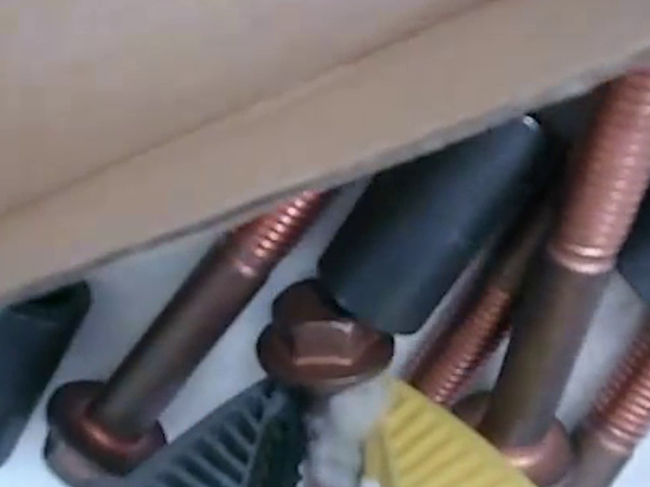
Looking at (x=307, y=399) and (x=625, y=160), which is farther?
(x=307, y=399)

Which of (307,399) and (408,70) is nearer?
(408,70)

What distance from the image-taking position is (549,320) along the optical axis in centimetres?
9.9

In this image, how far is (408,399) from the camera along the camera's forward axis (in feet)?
0.370

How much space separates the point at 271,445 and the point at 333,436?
12 mm

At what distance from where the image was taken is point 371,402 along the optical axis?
0.364 feet

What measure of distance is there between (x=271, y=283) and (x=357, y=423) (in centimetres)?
2.6

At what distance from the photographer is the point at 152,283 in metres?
0.120

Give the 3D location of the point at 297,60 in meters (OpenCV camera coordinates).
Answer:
(-0.004, -0.026, 0.106)

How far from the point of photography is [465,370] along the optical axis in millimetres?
116

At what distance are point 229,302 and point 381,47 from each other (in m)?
0.043

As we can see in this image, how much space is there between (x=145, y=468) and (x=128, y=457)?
0.053 feet

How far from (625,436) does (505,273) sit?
3.3 cm

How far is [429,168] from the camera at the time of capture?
0.094 m

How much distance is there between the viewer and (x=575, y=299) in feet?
0.315

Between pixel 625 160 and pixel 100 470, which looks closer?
pixel 625 160

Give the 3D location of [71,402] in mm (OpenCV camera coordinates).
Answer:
(-40, 25, 116)

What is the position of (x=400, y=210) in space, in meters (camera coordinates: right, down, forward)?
(0.010, -0.004, 0.096)

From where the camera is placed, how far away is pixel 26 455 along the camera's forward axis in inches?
5.22

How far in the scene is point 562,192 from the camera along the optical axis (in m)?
0.096
